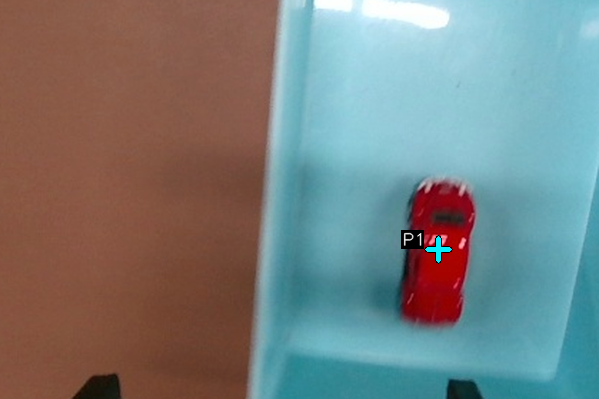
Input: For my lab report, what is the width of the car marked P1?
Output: approximately 42 mm
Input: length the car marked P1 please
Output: approximately 103 mm
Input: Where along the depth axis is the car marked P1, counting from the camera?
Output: approximately 366 mm
